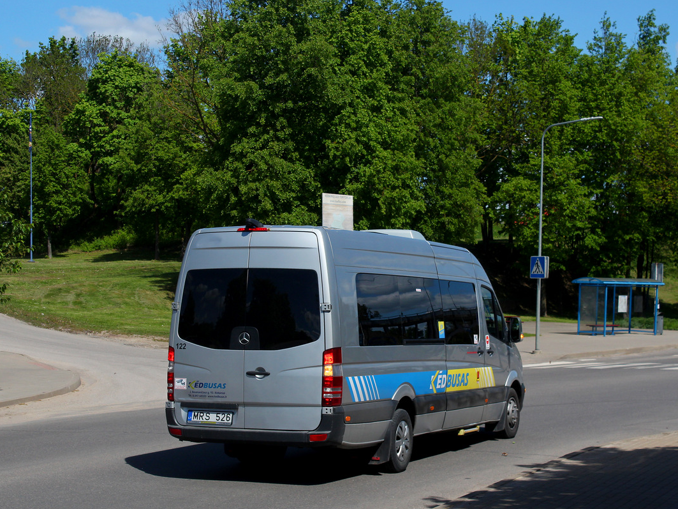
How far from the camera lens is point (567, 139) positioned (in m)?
45.4

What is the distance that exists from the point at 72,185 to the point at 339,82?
122 ft

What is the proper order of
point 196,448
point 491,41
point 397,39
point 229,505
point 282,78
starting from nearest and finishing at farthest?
point 229,505, point 196,448, point 282,78, point 397,39, point 491,41

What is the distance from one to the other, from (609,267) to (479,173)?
1067 cm

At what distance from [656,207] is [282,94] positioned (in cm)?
2698

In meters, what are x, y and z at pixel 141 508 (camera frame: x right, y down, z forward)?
(-1.74, 2.24, 6.34)

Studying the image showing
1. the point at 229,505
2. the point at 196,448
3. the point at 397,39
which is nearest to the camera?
the point at 229,505

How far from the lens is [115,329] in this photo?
26150 millimetres

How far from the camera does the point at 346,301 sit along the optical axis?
295 inches

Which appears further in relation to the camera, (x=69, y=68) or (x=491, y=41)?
(x=69, y=68)

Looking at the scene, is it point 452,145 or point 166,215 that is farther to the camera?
point 166,215

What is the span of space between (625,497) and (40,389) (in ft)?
38.2

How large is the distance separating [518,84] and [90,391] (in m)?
38.9

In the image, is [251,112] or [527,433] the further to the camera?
[251,112]

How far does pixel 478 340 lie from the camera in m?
9.98

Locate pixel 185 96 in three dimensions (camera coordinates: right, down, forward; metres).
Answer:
(-8.35, -8.59, 39.14)

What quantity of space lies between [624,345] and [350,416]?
1005 inches

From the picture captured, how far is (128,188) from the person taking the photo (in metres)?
54.3

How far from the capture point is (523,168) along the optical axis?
4489cm

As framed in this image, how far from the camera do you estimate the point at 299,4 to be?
32570 mm

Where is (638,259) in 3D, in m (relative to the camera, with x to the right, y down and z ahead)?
(22.11, 0.38, 53.00)

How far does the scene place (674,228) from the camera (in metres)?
47.9

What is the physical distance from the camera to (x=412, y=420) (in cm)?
841
